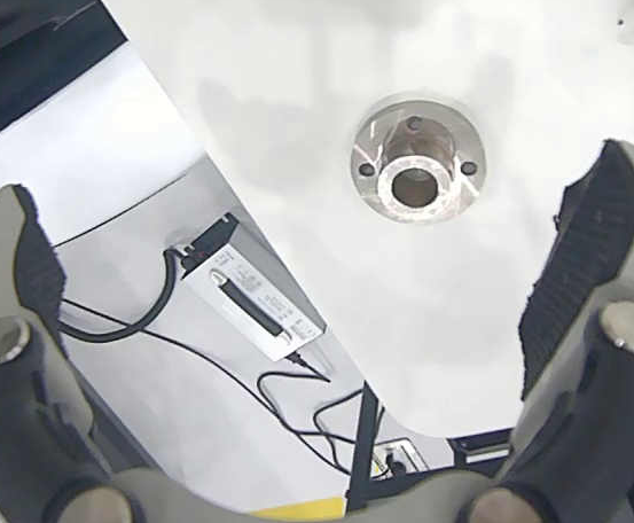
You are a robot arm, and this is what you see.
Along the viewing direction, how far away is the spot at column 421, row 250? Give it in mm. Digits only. 261
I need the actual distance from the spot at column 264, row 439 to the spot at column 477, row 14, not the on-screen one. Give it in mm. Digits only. 1250
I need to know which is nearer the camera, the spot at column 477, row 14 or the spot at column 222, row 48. spot at column 477, row 14
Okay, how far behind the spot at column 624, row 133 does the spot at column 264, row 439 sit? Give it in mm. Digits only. 1120
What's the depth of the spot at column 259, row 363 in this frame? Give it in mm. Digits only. 1183
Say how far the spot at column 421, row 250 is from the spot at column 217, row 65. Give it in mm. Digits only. 126
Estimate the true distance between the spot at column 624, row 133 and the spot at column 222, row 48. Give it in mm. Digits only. 167
